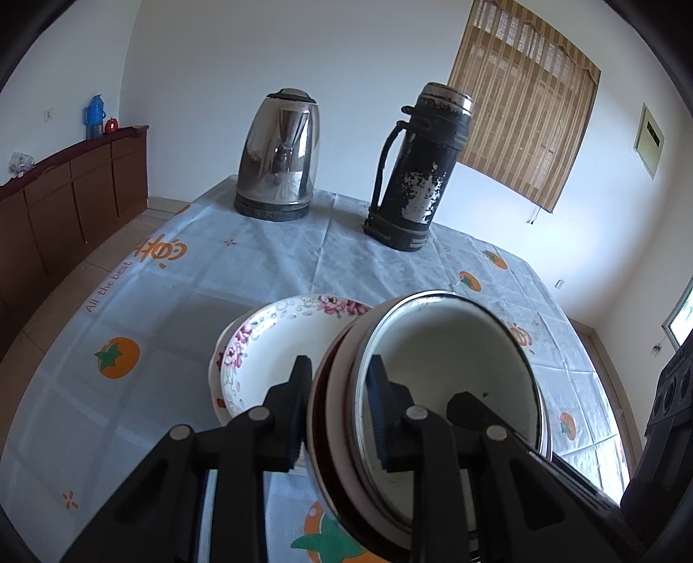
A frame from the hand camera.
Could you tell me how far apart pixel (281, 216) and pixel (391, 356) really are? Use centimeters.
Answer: My estimate is 41.2 centimeters.
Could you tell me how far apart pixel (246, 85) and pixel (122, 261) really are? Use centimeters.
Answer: My estimate is 168.4 centimeters.
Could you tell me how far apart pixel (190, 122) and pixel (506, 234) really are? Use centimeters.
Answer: My estimate is 257.4 centimeters.
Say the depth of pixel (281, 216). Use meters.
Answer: The camera is 0.473 meters from pixel (281, 216).
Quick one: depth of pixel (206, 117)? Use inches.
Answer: 55.4 inches, roughly.
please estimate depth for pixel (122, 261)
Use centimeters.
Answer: Pixel (122, 261) sits about 29.4 centimeters away.
